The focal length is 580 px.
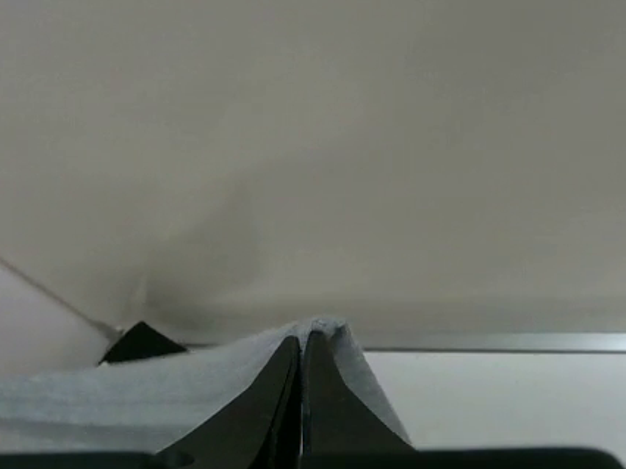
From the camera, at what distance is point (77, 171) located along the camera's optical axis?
0.575 meters

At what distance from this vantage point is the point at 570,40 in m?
0.327

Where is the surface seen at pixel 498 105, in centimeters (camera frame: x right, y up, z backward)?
(12.1, 8.3, -37.8)

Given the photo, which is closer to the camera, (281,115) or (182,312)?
(281,115)

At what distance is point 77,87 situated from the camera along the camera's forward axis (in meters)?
0.469

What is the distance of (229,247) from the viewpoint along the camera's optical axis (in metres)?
0.627

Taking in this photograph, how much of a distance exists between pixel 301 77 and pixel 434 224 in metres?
0.180

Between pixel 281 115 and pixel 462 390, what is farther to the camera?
pixel 462 390

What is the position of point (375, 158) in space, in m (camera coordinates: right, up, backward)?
(0.048, 0.058, -0.449)

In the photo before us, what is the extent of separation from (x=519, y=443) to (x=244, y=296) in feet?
1.177

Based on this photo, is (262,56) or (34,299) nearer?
(262,56)

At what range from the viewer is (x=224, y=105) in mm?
442

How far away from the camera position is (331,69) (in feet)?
1.273

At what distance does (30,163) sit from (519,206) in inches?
18.39

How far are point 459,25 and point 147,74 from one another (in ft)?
0.750

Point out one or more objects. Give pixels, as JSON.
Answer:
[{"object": "cloth", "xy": [72, 391]}]

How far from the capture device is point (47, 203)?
0.649 metres

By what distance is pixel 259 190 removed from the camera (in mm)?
522
